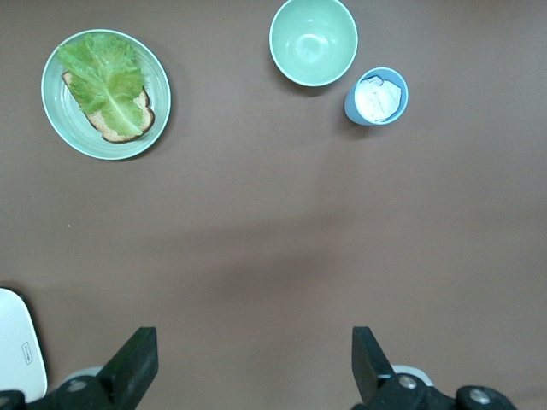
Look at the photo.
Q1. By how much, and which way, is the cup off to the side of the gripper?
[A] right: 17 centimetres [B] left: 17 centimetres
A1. A

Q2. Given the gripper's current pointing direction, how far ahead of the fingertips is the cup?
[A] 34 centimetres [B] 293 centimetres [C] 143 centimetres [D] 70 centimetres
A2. A

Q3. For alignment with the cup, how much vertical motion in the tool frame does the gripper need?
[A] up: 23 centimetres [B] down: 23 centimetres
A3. A

